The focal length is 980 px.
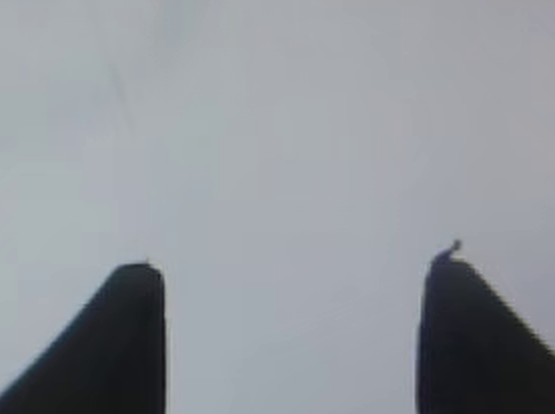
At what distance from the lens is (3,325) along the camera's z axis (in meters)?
0.33

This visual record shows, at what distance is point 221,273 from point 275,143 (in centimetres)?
4.7

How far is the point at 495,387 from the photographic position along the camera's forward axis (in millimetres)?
91

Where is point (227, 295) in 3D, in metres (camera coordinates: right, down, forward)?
(-0.016, 0.028, 0.328)

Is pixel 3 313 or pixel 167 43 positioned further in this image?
pixel 3 313

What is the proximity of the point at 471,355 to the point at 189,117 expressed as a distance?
0.22 meters

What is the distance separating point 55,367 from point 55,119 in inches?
8.89

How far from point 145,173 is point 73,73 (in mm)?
39

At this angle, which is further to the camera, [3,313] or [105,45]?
[3,313]

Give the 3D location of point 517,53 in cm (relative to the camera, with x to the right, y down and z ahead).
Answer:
(7.5, -4.8, 30.3)

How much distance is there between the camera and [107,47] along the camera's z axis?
0.997ft

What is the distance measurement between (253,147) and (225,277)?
0.04 m

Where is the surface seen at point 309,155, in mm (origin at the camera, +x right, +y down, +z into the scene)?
(10, -17, 314)

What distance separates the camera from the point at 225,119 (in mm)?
310

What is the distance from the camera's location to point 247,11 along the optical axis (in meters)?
0.30

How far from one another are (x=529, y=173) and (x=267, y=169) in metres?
0.08

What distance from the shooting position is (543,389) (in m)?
0.09

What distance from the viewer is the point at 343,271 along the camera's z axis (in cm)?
32.5

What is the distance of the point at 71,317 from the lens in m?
0.33

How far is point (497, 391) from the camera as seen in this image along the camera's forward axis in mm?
91
